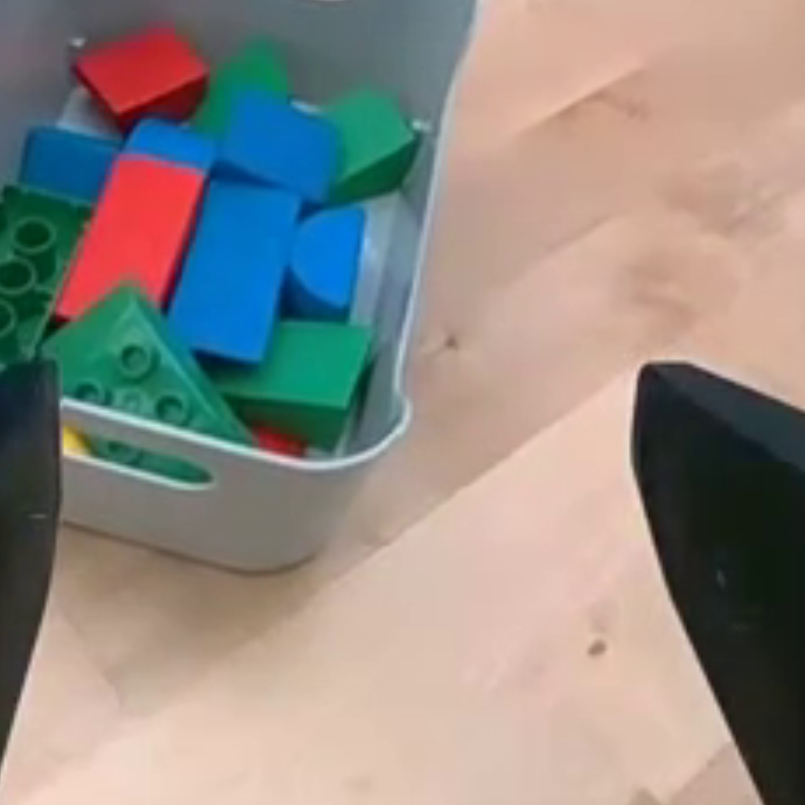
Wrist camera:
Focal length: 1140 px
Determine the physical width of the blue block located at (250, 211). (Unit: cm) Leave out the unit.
2.9
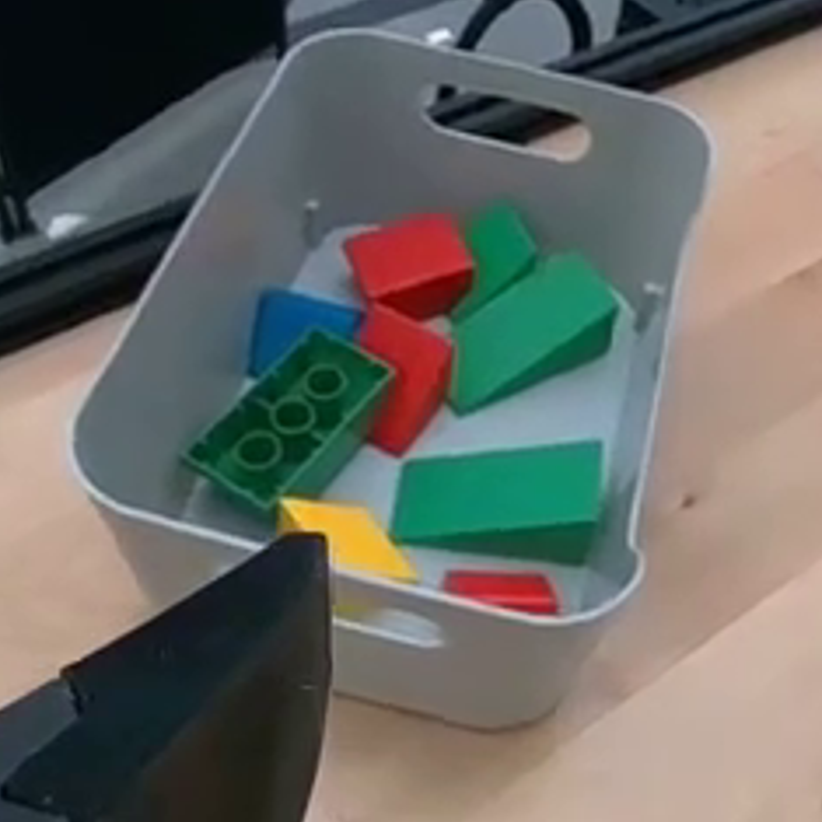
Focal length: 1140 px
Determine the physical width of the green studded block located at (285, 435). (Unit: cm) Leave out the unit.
4.0
